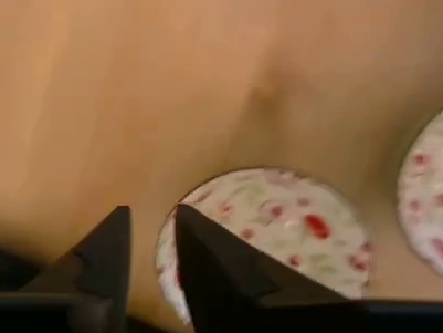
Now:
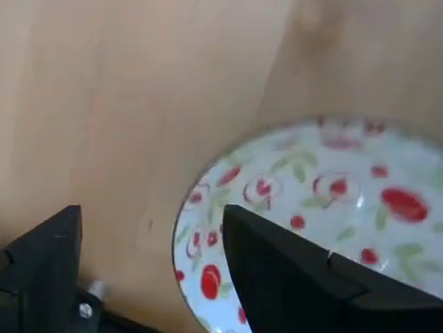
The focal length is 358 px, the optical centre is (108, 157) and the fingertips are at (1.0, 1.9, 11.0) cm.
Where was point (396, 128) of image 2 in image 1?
[312, 178]
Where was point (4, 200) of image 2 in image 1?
[15, 203]
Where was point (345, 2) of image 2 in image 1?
[291, 82]
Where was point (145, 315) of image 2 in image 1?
[133, 303]
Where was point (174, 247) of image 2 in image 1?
[158, 249]
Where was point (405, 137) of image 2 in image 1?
[317, 184]
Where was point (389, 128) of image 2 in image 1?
[308, 177]
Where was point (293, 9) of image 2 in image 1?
[254, 80]
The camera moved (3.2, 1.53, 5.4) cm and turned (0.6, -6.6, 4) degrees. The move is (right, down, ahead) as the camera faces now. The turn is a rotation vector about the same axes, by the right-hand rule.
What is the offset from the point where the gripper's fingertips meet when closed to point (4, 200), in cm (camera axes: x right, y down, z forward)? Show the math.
In image 1: (15, 203)
Lens distortion: small
Without the rotation = (15, 203) rotated by (-0.6, 6.6, -4) degrees = (61, 211)
Disparity in x = 61 - 4 = 57 px
Pixels from centre = 61 - 108 = -47 px
Depth = (focal length · move right - pixels from centre · move ahead) / disparity = (358 · 3.2 - (-47) · 5.4) / 57 = (1145.6 - (-253.8)) / 57 = 1399.4 / 57 = 24.6 cm
Right of the camera = (x - centre x) · depth / focal length = (4 - 108) · 24.6 / 358 = -7.1 cm
Down from the camera = (y - centre y) · depth / focal length = (200 - 157) · 24.6 / 358 = 3.0 cm
From the fingertips = (right, down, depth) - fingertips = (-7.1, 3.0, 24.6) - (1.0, 1.9, 11.0) = (-8.1, 1.1, 13.6) cm
Would the fingertips close on that exact spot? no
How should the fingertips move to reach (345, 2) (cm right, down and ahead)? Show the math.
In image 1: (291, 82)
Lens distortion: small
Without the rotation = (291, 82) rotated by (-0.6, 6.6, -4) degrees = (340, 66)
Disparity in y = 66 - 2 = 64 px
Pixels from centre = 66 - 157 = -91 px
Depth = (focal length · move down - pixels from centre · move ahead) / disparity = (358 · 1.53 - (-91) · 5.4) / 64 = (547.74 - (-491.4)) / 64 = 1039.14 / 64 = 16.2 cm
Right of the camera ≈ 10.9 cm
Down from the camera ≈ -7.1 cm
From the fingertips = (right, down, depth) - fingertips = (10.9, -7.1, 16.2) - (1.0, 1.9, 11.0) = (9.9, -9.0, 5.2) cm
Would the fingertips close on that exact spot? no
